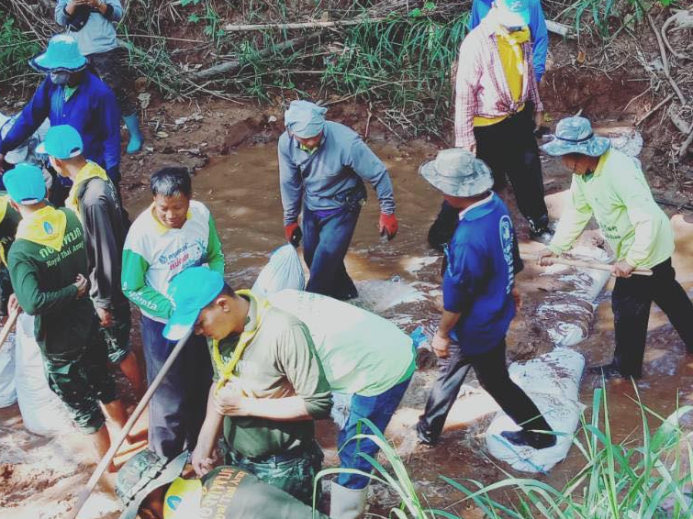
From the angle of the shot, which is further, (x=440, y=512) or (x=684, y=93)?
(x=684, y=93)

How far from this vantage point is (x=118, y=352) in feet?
17.4

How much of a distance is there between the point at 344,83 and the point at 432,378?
3998mm

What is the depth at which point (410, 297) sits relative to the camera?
20.6 feet

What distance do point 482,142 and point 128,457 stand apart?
3037 mm

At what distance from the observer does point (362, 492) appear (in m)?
4.25

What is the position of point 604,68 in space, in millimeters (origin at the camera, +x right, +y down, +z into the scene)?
(2102, -1574, 8541)

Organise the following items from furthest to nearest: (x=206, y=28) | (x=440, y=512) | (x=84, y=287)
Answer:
(x=206, y=28) > (x=84, y=287) > (x=440, y=512)

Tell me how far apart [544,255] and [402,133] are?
90.1 inches

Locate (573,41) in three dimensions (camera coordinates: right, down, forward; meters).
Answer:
(1.89, -1.83, 8.70)

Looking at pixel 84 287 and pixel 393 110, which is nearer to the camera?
pixel 84 287

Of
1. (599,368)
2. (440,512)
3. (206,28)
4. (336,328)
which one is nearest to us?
(440,512)

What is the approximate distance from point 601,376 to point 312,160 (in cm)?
189

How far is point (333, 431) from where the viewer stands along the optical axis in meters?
5.28

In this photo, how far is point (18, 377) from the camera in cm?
525

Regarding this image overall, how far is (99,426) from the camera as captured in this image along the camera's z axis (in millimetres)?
4906

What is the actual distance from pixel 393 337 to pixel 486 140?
2.76 metres

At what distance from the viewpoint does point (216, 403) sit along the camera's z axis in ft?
12.6

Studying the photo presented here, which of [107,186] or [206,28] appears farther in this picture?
[206,28]

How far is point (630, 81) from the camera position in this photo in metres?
8.48

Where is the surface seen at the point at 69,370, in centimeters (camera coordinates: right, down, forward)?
(-131, 53, 471)

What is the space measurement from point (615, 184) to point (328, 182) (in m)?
1.48

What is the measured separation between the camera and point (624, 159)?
5083 millimetres
